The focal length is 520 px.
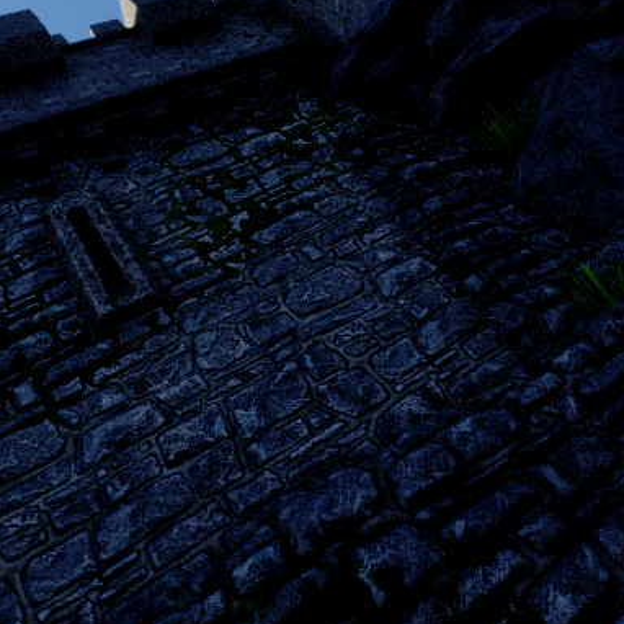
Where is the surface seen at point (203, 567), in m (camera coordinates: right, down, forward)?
(-0.87, 2.06, 4.17)

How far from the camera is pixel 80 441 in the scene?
5.03 meters

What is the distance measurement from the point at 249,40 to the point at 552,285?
749cm

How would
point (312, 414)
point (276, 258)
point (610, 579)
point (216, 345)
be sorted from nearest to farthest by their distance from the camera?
point (610, 579) → point (312, 414) → point (216, 345) → point (276, 258)

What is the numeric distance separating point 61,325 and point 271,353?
2466 millimetres

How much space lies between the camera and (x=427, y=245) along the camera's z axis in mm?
6466

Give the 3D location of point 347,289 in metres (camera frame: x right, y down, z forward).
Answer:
(0.42, -0.25, 6.10)

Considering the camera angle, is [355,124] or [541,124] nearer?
[541,124]

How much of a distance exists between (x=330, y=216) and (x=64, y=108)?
4.86 meters

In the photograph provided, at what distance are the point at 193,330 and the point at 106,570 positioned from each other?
2.51m

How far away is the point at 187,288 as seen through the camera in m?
6.31

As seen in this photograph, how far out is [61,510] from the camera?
4.59m

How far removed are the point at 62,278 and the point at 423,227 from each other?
4504 mm

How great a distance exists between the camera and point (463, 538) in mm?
3663

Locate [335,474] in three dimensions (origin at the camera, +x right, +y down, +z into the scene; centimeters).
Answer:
(21, 139, 438)

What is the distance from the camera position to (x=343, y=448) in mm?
4762

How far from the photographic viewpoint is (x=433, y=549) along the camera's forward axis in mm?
3655

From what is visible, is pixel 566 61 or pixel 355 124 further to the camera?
pixel 355 124

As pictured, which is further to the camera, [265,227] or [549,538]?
[265,227]

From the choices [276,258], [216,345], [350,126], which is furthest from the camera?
[350,126]

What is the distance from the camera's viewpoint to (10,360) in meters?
5.77

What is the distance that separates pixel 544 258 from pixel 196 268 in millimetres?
4137

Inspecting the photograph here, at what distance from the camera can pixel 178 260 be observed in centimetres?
665
